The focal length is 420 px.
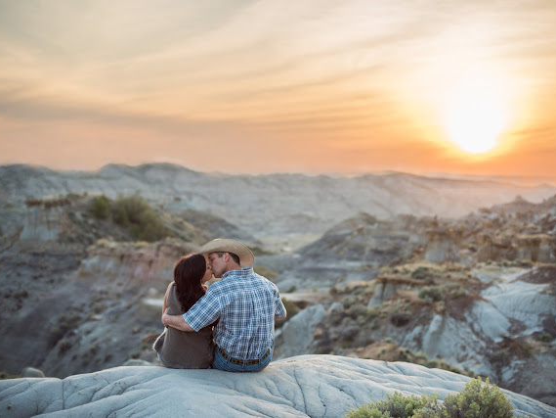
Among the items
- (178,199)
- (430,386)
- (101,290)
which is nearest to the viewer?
(430,386)

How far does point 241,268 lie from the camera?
511 centimetres

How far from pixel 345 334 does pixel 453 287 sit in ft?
13.8

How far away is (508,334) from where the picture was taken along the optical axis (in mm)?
11433

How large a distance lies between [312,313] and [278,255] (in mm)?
29786

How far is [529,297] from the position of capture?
12151 millimetres

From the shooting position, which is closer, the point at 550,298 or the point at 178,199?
the point at 550,298

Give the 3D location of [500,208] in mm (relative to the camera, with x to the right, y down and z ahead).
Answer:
(28441, -114, 53223)

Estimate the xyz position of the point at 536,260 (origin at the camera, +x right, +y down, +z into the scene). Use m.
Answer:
(10.97, 2.20, 17.63)

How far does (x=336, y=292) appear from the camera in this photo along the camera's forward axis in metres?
21.7

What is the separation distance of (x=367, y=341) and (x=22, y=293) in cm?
1981

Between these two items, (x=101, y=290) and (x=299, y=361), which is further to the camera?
(x=101, y=290)

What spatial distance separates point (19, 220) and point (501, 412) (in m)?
54.0

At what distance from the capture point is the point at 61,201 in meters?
31.4

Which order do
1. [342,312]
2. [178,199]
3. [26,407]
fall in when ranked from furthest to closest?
[178,199] > [342,312] > [26,407]

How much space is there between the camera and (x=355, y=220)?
197ft

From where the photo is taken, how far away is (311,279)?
34817 millimetres

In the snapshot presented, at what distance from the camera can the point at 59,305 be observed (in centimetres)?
2279

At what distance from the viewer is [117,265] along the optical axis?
2510 cm

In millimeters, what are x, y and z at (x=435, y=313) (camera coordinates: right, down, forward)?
(4917, 3269, 13078)

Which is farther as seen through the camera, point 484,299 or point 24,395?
point 484,299

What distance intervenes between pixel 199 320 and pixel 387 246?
43310 mm

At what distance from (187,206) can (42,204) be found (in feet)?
129
